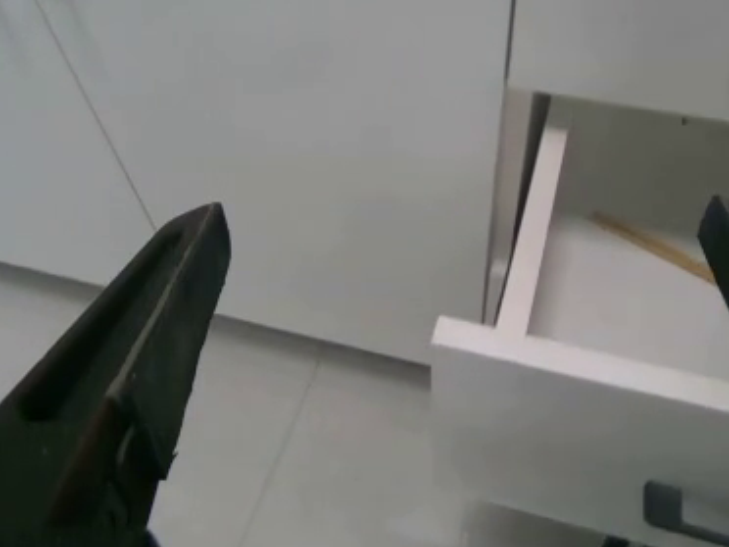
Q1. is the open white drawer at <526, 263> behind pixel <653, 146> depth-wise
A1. No.

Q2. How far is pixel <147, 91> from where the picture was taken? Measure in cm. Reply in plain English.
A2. It's 51.1 cm away.

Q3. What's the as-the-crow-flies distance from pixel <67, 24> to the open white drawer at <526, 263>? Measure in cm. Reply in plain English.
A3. Estimated: 38.1 cm.

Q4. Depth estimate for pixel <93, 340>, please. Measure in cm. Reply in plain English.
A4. It's roughly 9.1 cm from the lens.

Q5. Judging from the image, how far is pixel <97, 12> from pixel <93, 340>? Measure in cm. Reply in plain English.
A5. They're about 45.0 cm apart.

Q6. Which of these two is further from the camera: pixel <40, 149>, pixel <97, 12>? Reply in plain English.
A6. Pixel <40, 149> lies farther out.

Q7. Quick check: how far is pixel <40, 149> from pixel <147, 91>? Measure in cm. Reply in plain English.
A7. Close to 18.0 cm.

